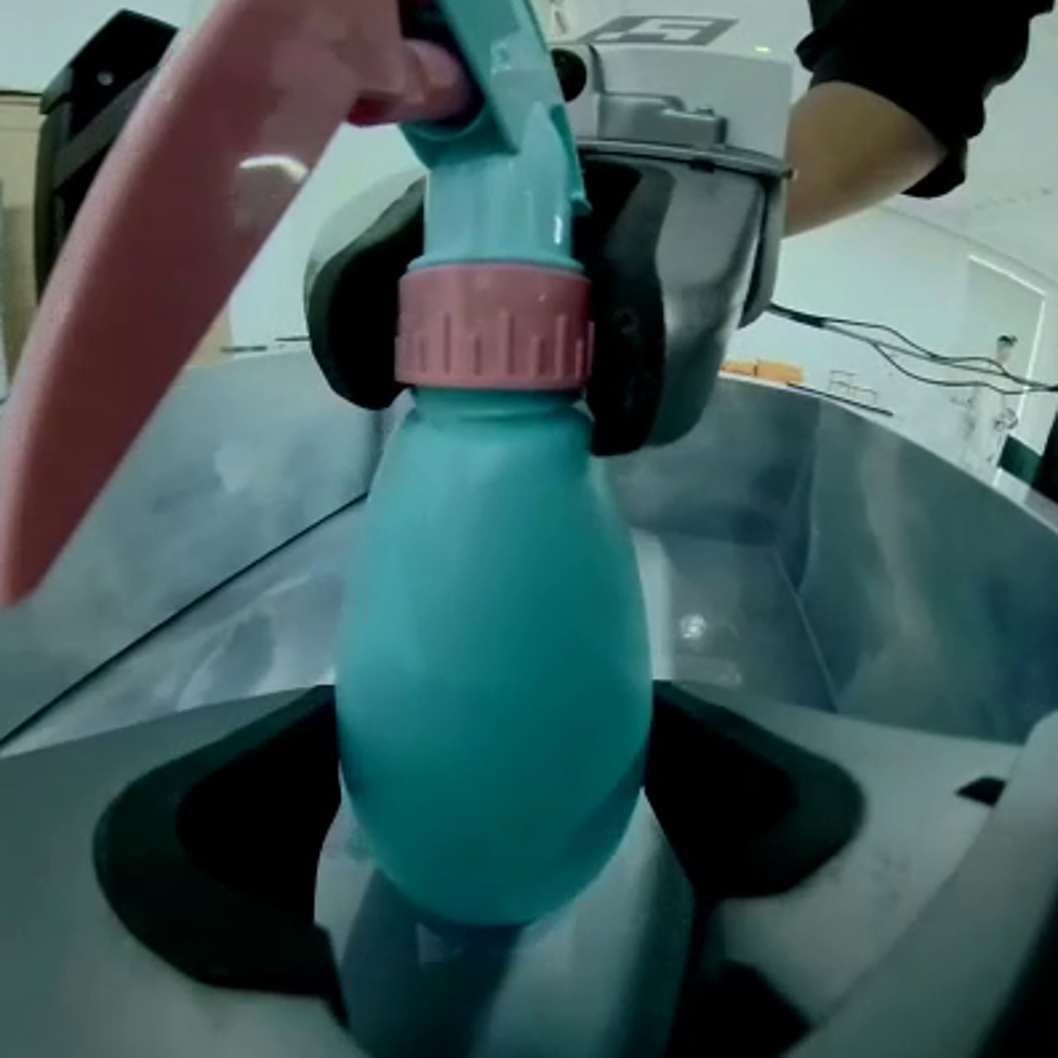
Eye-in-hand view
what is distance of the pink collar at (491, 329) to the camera 1.6 in, roughly.
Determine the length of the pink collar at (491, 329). I'd say 0.8 in.
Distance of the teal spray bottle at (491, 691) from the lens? Maybe 1.7 in.
